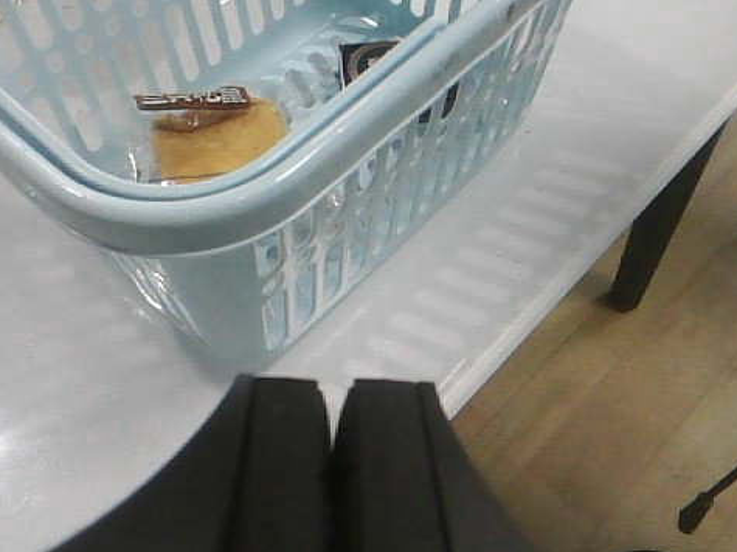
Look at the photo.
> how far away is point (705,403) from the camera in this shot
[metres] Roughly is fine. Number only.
1.24
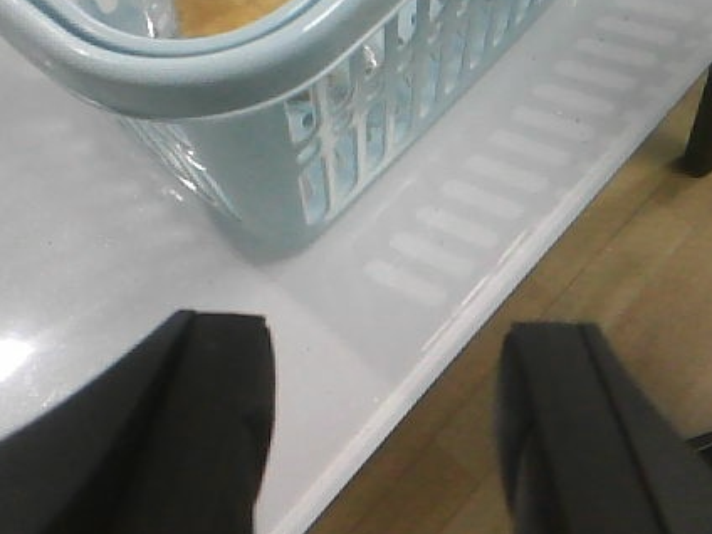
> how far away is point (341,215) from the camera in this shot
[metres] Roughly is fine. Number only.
0.41
